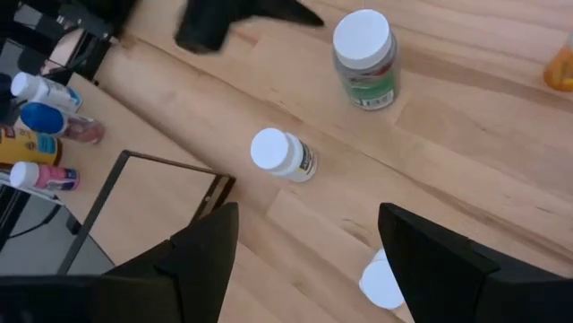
(1) How far must the fingertips go to be at the white bottle located at (281, 155) in mm?
Solution: The gap is 187 mm.
(2) How much distance separates the camera from the cap located at (363, 36) in mm?
Solution: Estimated at 259 mm.
(3) Is it an upward or downward move in the gripper's image to point at the green label located at (371, 90)?
Solution: Up, as the camera sees it.
